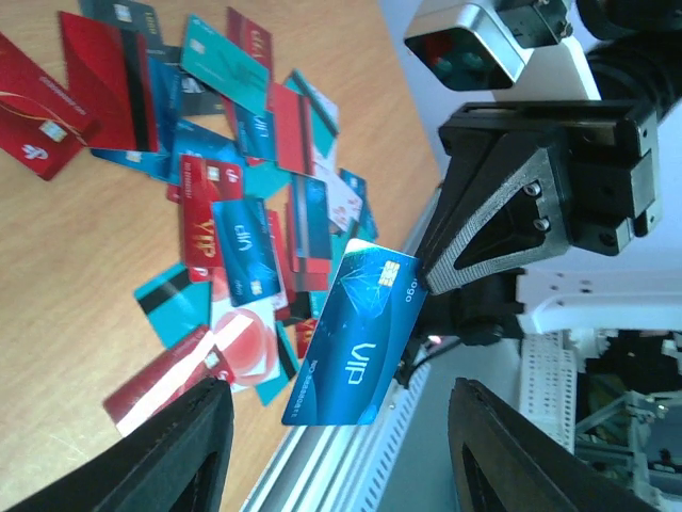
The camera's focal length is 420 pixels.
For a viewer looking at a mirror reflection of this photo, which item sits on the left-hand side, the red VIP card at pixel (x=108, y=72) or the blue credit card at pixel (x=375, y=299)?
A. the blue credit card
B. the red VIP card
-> A
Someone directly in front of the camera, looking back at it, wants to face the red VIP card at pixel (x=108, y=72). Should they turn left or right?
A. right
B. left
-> A
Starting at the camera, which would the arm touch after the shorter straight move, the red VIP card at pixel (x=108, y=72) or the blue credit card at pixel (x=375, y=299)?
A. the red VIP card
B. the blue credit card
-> B
